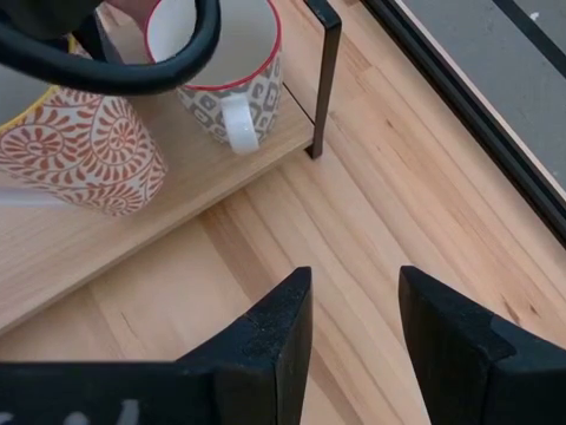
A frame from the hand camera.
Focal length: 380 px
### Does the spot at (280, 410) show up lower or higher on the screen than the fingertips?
Lower

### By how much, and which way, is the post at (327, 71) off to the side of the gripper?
Left by 0.4 inches

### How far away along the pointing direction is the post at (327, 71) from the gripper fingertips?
6.7 inches

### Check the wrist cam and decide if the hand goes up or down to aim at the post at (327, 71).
Up

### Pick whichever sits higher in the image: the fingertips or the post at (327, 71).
The post at (327, 71)

